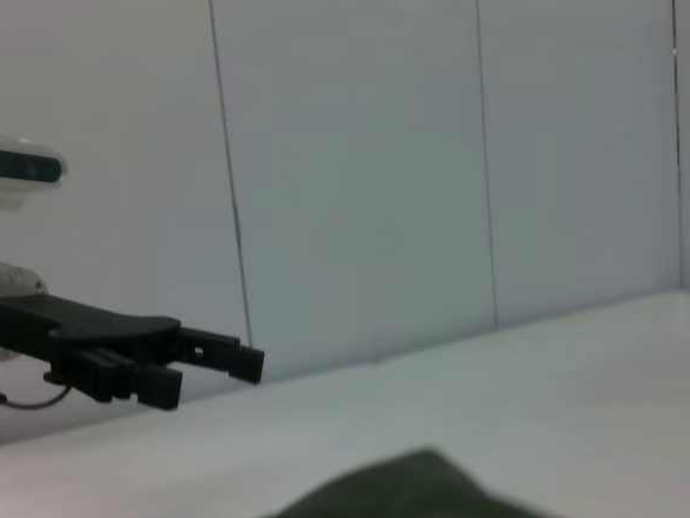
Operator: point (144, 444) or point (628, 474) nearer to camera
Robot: Point (628, 474)
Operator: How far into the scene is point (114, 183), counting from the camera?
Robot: Roughly 81.7 cm
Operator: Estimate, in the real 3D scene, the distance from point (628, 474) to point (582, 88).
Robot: Roughly 71.9 cm
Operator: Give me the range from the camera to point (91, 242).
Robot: Roughly 80.9 cm
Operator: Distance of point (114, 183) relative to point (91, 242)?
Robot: Roughly 7.0 cm
